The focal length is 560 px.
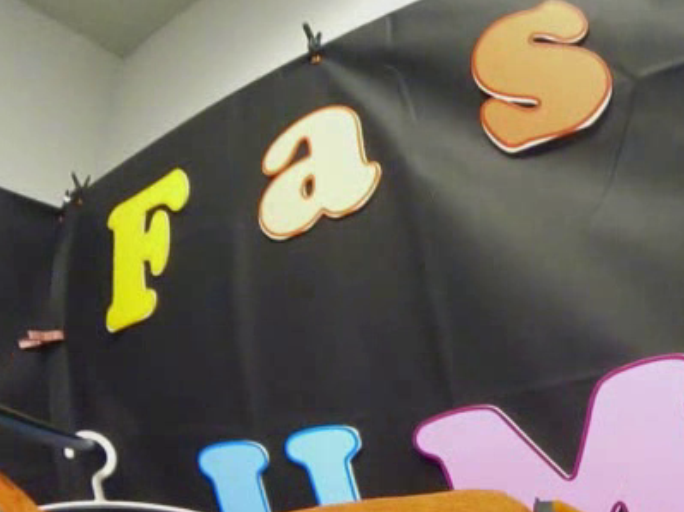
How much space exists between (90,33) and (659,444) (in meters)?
2.615

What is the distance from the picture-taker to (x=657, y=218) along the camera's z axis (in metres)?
0.534

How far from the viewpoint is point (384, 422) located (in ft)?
2.142

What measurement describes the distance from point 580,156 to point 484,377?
0.325m

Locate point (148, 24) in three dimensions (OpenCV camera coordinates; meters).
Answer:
(-0.933, -1.104, 2.135)

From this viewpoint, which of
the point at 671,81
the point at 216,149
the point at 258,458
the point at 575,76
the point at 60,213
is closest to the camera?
the point at 671,81

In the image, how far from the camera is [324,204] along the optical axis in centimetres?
81.4

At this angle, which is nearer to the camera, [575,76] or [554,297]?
[554,297]

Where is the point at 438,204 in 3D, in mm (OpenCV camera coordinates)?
(123, -75, 699)

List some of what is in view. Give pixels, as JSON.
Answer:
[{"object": "hanger", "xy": [100, 497]}]

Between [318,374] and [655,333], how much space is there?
436mm

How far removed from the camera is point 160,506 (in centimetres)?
82.5

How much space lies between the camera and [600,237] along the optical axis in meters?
0.566

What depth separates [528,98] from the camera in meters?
0.673

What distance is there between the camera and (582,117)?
621 millimetres

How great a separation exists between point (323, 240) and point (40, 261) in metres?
0.832

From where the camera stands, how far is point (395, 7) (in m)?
0.960

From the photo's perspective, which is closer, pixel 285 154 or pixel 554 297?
pixel 554 297
